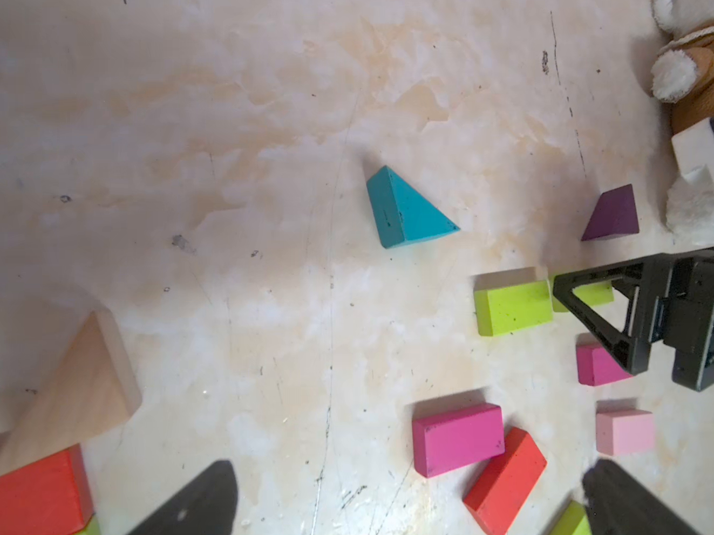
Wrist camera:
Moving the magenta block near (x=598, y=368) horizontally to reach the tan wedge near (x=76, y=392): right or left?
Left.
For the teal wedge near (x=405, y=213) to reach the tan wedge near (x=76, y=392), which vertical direction in the image does it need to move?
Down.
Would a robot that picked up the magenta block near (x=598, y=368) and carried it to the tan wedge near (x=76, y=392) need to move it farther from the camera or closer to the camera?
Closer.
To reach the teal wedge near (x=405, y=213), does the magenta block near (x=598, y=368) need to go left or right, judging by the image?
Left.
Does sliding the teal wedge near (x=405, y=213) across to the tan wedge near (x=76, y=392) bring it closer to the camera or take it farther from the camera?
Closer.
Within the camera frame, is the magenta block near (x=598, y=368) situated up or down from the teal wedge near (x=405, y=213)?
Down.
